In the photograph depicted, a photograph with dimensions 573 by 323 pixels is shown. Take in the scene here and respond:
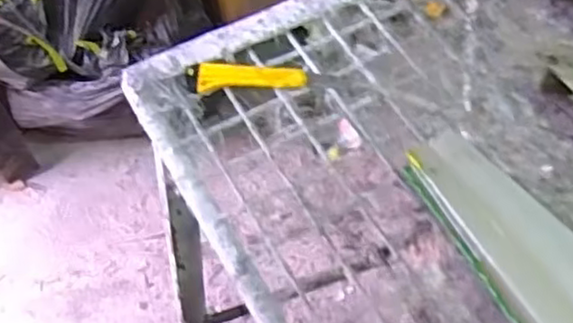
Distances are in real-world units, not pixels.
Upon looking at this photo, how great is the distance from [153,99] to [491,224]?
0.420m

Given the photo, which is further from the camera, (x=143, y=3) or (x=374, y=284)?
(x=143, y=3)

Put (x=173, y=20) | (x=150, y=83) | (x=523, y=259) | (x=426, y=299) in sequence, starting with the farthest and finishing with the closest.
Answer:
(x=173, y=20) → (x=150, y=83) → (x=426, y=299) → (x=523, y=259)

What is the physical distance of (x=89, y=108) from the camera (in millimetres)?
1681

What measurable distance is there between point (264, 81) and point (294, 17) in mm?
123

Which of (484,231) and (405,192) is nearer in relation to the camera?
(484,231)

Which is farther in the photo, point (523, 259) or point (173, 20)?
point (173, 20)

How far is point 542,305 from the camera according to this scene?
0.579 meters

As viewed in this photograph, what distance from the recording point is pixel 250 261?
2.298ft

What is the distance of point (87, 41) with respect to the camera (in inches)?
67.42

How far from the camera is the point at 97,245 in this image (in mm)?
1763

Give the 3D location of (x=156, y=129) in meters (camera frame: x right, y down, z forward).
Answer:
(-0.154, -0.038, 0.810)

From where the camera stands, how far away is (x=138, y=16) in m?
1.825

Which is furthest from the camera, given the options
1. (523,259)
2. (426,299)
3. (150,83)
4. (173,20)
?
(173,20)

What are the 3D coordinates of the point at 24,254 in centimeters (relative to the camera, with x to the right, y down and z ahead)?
(-67.4, 24.0, 176.7)

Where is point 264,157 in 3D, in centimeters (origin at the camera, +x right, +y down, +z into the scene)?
(-2.5, -0.4, 77.6)

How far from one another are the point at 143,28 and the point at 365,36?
1.025 m

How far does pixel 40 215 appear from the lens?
1.849m

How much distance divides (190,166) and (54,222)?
1181 millimetres

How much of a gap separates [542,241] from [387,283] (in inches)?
6.20

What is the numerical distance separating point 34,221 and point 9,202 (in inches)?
4.36

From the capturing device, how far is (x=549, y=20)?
0.882m

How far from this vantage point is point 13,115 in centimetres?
179.3
